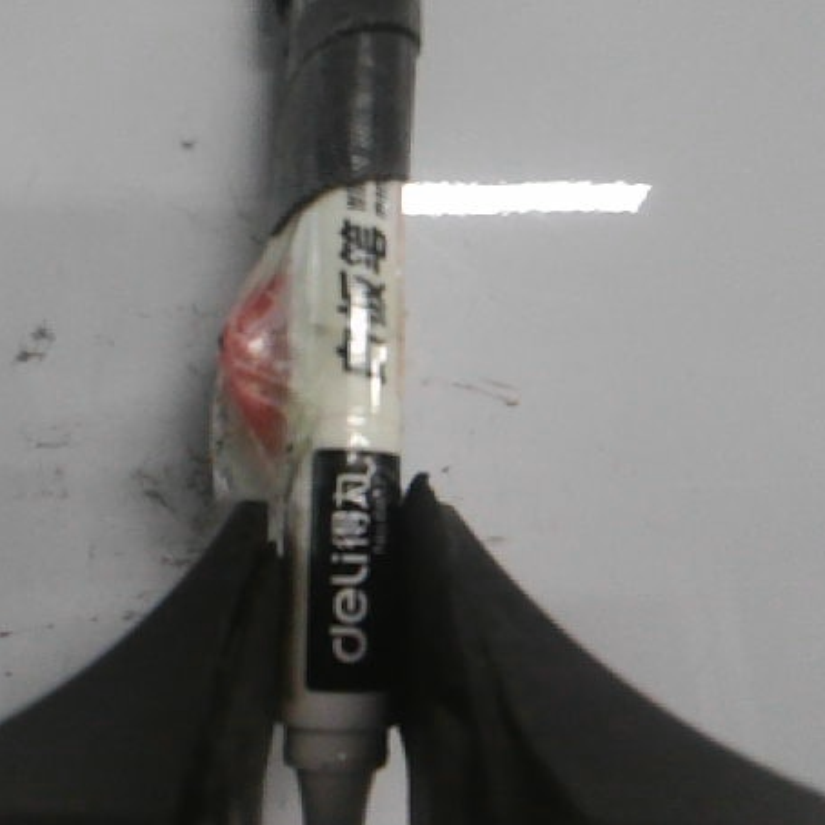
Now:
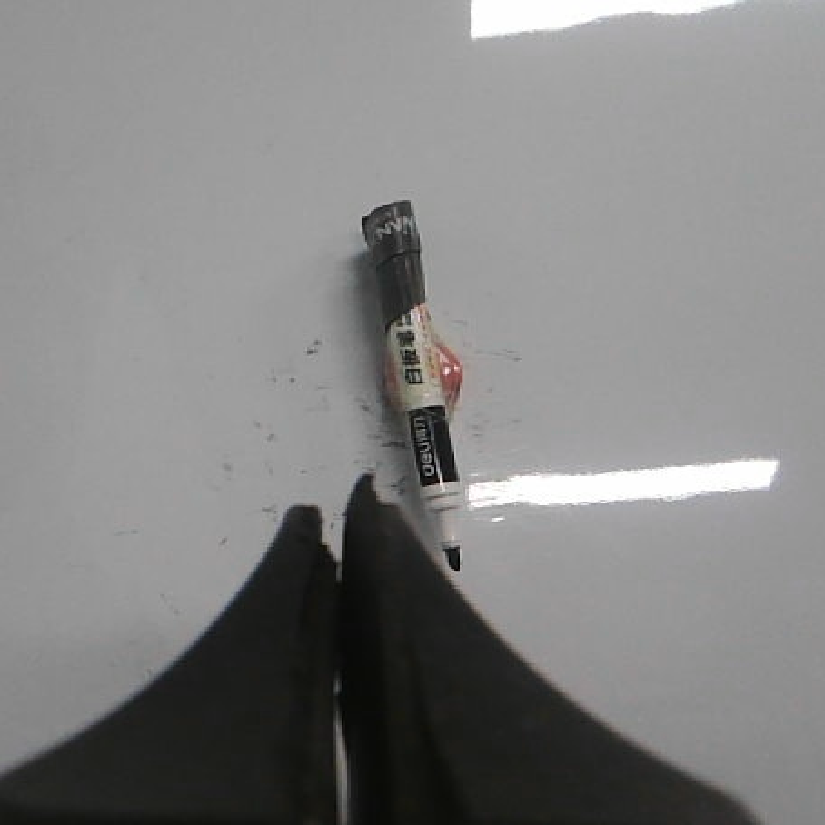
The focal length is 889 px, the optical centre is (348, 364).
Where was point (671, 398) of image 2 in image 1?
[811, 515]
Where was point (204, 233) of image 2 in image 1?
out of view
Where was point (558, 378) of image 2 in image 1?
[591, 458]
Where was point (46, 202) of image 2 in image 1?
out of view
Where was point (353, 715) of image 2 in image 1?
on the gripper
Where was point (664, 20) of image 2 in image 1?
out of view
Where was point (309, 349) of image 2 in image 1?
[24, 351]
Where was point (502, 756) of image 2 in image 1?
on the gripper
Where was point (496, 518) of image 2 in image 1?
hidden
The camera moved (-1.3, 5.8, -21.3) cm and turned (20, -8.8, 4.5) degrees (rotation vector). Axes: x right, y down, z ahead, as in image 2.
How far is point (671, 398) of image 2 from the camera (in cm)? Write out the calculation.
Same point in image 1: (811, 515)
Lens distortion: small
With the camera's turn undone = (811, 515) rotated by (-20, 8.8, -4.5) degrees = (1111, 854)
Disparity in y = 854 − 398 = 456 px
Pixels from centre = 854 − 364 = 490 px
Depth = (focal length × move down − pixels from centre × move ahead) / disparity = (889 × 5.8 − 490 × (-21.3)) / 456 = (5156.2 − (-10437)) / 456 = 15593.2 / 456 = 34.2 cm
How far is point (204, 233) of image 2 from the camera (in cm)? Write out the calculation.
Same point in image 1: out of view, so can't triangulate
Estimated depth ≈ 36.9 cm
